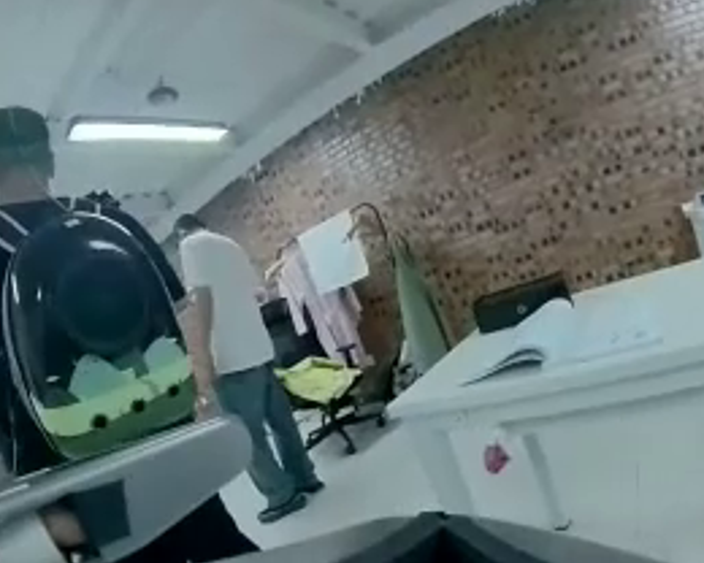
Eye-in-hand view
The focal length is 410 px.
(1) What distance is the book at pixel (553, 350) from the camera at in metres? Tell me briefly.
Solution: 0.60 m.
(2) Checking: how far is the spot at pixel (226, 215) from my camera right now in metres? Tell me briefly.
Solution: The camera is 4.27 m from the spot at pixel (226, 215).
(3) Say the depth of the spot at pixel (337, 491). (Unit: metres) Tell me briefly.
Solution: The camera is 2.16 m from the spot at pixel (337, 491).
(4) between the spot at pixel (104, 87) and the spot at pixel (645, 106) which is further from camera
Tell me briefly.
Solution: The more distant is the spot at pixel (104, 87).
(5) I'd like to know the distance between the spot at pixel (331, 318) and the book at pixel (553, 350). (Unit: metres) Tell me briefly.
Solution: Best guess: 2.55 m.
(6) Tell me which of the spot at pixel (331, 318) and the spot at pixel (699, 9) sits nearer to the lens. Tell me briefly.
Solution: The spot at pixel (699, 9) is nearer the lens.
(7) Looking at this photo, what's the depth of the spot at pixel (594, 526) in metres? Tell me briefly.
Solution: Around 1.02 m.
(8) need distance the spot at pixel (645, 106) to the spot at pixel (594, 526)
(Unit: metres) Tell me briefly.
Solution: Roughly 2.29 m in a straight line.
